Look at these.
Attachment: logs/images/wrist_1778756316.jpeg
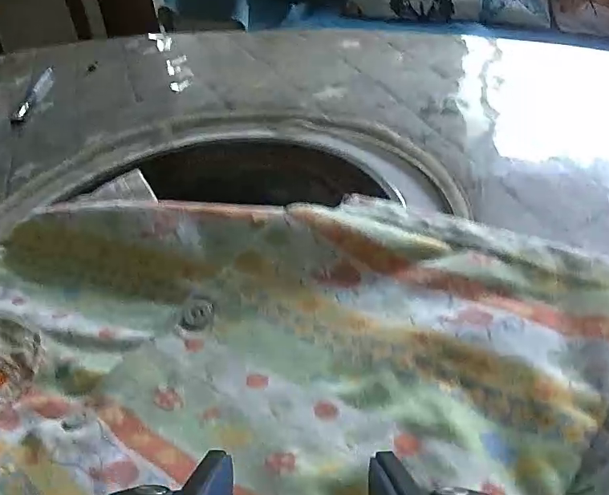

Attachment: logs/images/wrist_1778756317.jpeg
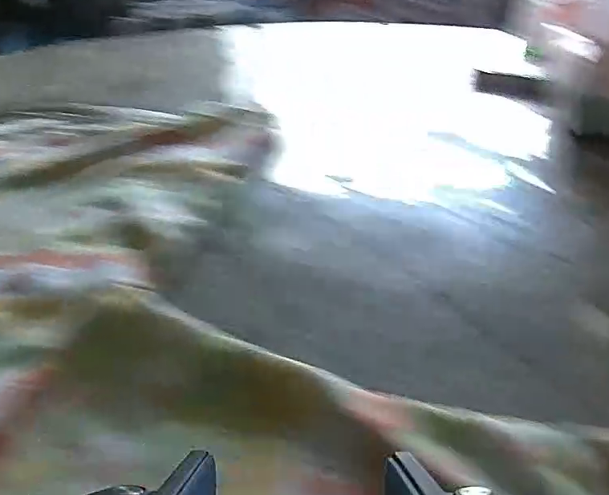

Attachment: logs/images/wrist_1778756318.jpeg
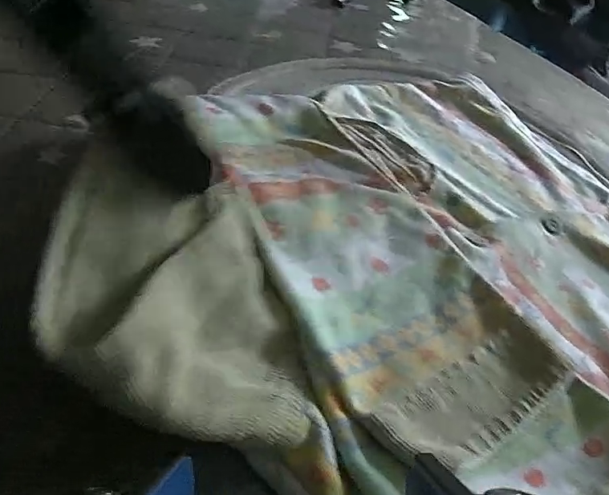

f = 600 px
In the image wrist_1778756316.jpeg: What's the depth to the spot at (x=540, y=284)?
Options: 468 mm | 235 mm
235 mm
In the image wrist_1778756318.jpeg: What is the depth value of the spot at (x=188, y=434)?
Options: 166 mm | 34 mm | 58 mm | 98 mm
166 mm
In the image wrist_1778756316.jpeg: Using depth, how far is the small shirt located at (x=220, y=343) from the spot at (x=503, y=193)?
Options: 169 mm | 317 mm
169 mm
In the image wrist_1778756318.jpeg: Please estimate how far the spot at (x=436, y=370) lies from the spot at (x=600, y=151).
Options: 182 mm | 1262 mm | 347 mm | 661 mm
347 mm
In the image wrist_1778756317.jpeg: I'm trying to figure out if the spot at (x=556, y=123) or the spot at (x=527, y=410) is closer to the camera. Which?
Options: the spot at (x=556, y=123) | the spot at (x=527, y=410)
the spot at (x=527, y=410)
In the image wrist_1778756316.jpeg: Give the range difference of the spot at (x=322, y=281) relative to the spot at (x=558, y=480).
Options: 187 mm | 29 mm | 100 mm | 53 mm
100 mm
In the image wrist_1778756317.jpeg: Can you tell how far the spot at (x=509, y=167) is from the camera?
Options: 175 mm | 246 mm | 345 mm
345 mm
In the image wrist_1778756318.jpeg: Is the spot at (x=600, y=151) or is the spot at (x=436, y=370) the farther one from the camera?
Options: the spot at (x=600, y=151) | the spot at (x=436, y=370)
the spot at (x=600, y=151)
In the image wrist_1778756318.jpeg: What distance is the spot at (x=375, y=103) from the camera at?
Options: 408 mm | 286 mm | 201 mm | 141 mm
408 mm
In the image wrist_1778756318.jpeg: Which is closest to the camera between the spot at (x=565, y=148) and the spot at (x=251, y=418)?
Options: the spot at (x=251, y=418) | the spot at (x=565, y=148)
the spot at (x=251, y=418)
